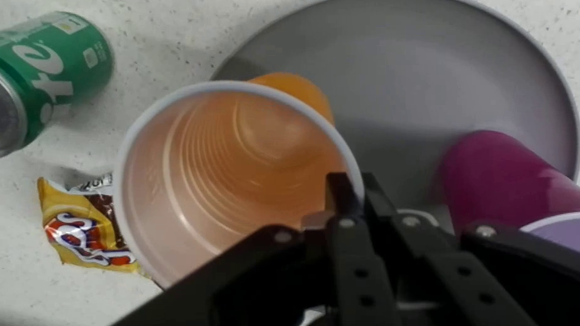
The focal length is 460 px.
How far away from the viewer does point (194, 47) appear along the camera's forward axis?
297 millimetres

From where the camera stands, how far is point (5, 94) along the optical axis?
20.8 centimetres

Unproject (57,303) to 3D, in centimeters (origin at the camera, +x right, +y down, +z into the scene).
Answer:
(-22.5, 13.6, 43.4)

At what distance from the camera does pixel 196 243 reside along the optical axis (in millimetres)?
198

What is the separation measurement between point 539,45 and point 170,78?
22.9cm

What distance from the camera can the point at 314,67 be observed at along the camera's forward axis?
0.970 ft

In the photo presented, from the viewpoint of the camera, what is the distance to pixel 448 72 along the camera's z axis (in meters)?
0.292

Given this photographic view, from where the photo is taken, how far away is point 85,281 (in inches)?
16.39

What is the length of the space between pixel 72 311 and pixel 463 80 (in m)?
0.405

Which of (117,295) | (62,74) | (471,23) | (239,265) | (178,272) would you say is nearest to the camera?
(239,265)

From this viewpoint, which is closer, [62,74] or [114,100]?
[62,74]

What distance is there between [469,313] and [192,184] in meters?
0.142

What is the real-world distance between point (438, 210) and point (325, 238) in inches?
9.53

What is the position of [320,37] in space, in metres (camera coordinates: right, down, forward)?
(0.019, -0.078, 0.284)

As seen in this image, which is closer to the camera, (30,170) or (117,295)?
(30,170)

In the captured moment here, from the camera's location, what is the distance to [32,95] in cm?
21.6

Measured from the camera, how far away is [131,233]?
174mm
